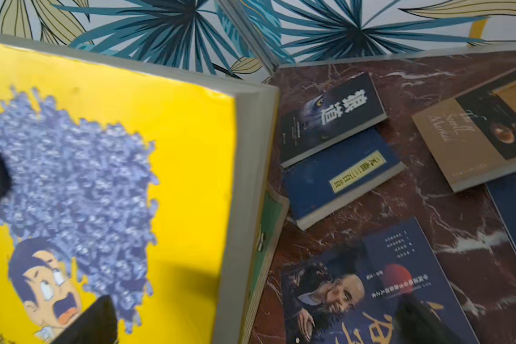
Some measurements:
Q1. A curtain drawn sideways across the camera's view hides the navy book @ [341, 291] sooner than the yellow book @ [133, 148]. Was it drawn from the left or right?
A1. Right.

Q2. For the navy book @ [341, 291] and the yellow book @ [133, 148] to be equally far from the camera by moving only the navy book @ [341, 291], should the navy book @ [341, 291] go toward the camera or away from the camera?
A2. Toward the camera.

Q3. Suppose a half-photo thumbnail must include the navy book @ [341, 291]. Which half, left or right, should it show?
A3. Right.

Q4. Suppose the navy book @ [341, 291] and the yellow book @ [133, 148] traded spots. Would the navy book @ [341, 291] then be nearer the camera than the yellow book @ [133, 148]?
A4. Yes.

